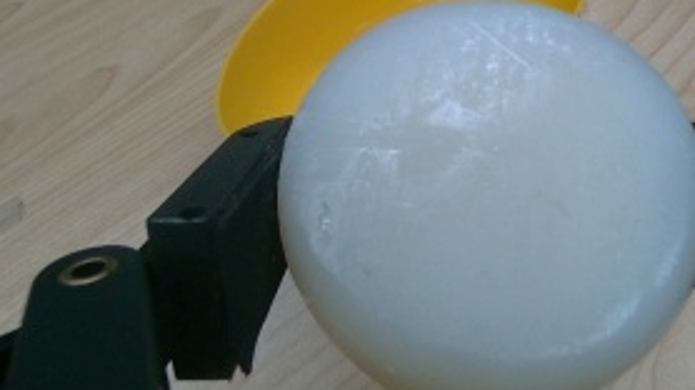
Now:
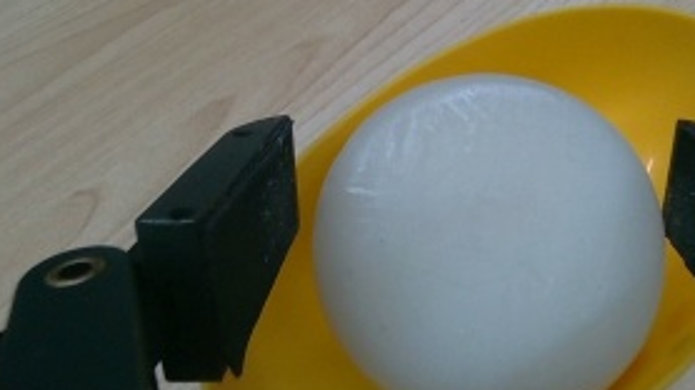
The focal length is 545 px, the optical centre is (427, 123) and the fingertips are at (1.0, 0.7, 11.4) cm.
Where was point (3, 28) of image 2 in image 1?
out of view
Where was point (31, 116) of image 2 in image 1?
[61, 19]
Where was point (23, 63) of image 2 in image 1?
out of view
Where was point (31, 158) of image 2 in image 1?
[61, 47]
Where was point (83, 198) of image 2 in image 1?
[103, 73]
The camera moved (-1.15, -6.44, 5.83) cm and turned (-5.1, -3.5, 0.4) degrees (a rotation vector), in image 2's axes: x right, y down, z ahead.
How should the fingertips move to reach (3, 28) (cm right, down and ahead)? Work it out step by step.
Match in image 1: out of view, so can't triangulate
Depth: about 20.5 cm
Right of the camera: about -16.2 cm
Down from the camera: about -3.6 cm
Offset = (right, down, depth) - fingertips = (-16.2, -3.6, 20.5) - (1.0, 0.7, 11.4) = (-17.2, -4.3, 9.1) cm
If I closed now, would that point be between the fingertips? no
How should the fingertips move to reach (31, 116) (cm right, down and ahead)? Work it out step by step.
Match in image 1: (61, 19)
Lens distortion: small
With the camera's turn undone = (61, 19) rotated by (5.1, 3.5, -0.4) degrees = (100, -25)
Shift in y = -25 - 116 = -141 px
Pixels from centre = -25 - 123 = -148 px
Depth = (focal length * move down - pixels from centre * move ahead) / shift = (545 * (-6.44) - (-148) * 5.83) / (-141) = (-3509.8 - (-862.84)) / (-141) = -2646.96 / (-141) = 18.8 cm
Right of the camera: about -13.9 cm
Down from the camera: about -0.2 cm
Offset = (right, down, depth) - fingertips = (-13.9, -0.2, 18.8) - (1.0, 0.7, 11.4) = (-14.9, -0.9, 7.4) cm
If I closed now, would that point be between the fingertips? no
